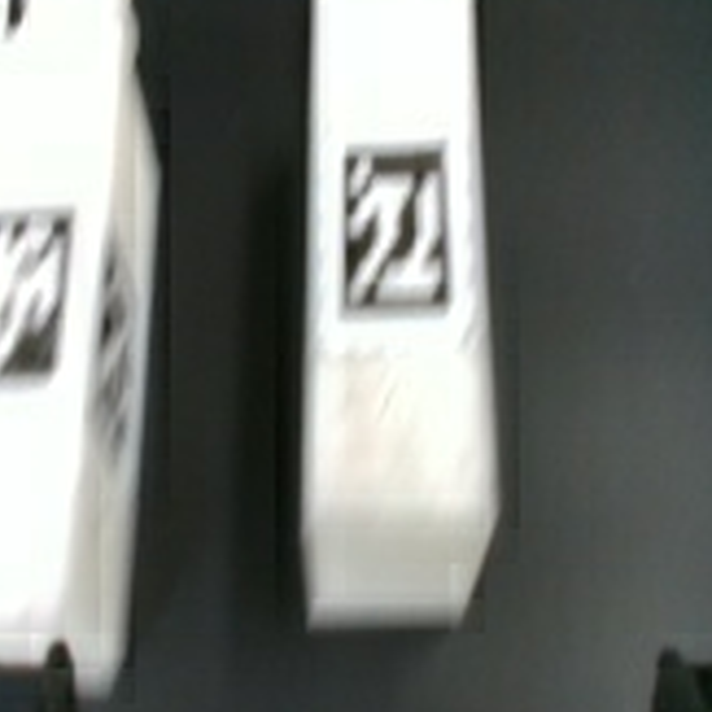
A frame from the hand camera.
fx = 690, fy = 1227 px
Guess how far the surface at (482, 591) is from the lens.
around 0.140 m

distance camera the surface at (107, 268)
around 0.127 m

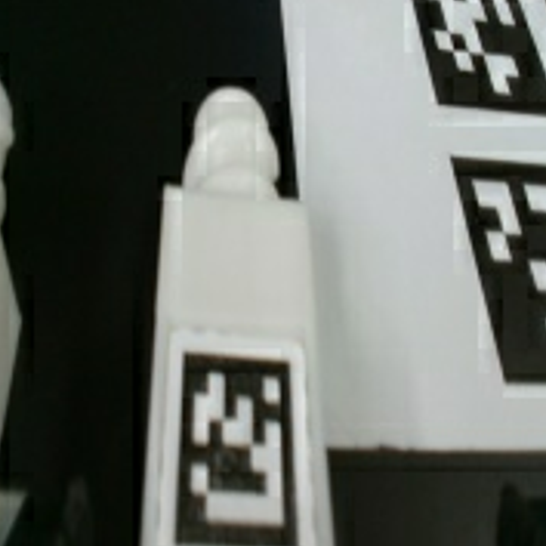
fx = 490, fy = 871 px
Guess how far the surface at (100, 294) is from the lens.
around 0.125 m

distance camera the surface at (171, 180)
around 0.142 m

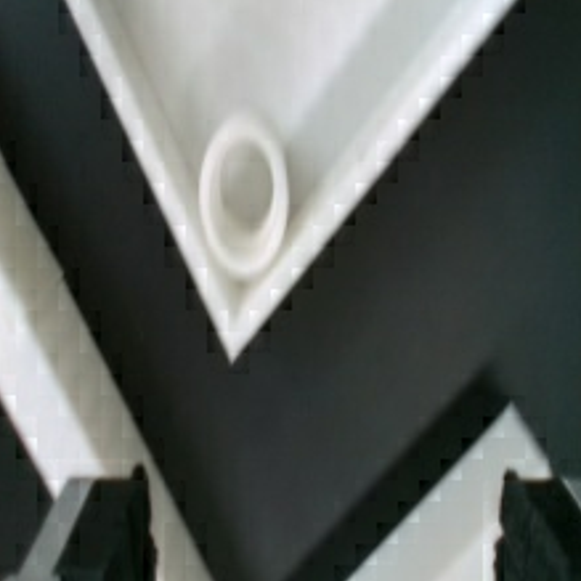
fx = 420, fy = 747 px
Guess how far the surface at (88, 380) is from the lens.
around 0.173 m

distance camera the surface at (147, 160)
around 0.147 m

